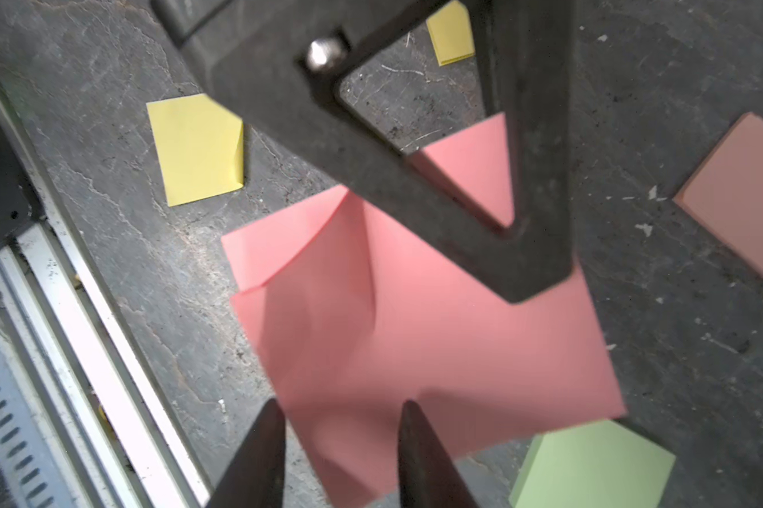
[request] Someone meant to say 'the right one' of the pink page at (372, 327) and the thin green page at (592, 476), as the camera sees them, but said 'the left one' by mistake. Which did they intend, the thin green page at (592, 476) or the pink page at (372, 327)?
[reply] The thin green page
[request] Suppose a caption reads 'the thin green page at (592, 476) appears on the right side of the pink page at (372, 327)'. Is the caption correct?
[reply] Yes
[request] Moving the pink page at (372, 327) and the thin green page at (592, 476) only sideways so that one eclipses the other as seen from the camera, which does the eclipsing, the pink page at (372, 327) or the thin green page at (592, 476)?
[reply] The pink page
